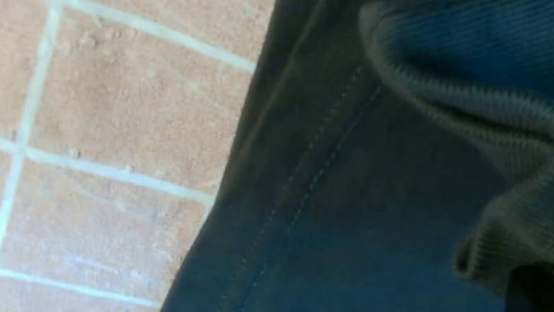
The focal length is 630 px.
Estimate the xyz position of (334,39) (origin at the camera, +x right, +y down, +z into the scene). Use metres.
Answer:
(0.013, -0.026, 0.142)

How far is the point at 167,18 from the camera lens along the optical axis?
0.142 meters

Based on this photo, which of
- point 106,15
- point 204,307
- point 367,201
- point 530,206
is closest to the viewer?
point 530,206

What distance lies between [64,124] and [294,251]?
66 millimetres

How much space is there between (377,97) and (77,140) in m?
0.073

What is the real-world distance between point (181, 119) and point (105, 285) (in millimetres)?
58

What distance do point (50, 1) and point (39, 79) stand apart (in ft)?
0.063

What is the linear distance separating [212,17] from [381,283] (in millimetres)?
87

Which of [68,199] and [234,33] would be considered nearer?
[234,33]

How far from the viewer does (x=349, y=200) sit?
16.2cm

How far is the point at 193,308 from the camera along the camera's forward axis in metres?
0.185

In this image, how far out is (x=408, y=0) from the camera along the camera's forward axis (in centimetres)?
13.2

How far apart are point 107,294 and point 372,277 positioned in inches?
2.95

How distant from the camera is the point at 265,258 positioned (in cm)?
17.3

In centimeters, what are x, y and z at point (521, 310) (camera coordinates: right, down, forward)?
(4.2, 2.7, 10.6)

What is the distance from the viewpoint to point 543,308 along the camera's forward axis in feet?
0.321

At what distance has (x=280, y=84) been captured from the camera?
0.148 meters

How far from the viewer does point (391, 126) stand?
5.95 inches

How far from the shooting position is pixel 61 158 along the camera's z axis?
161 millimetres

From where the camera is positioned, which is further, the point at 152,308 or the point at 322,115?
the point at 152,308

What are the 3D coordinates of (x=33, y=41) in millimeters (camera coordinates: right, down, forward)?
(-53, -25, 145)

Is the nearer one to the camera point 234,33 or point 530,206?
point 530,206

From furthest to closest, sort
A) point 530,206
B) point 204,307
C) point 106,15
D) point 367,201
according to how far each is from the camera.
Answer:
point 204,307, point 367,201, point 106,15, point 530,206
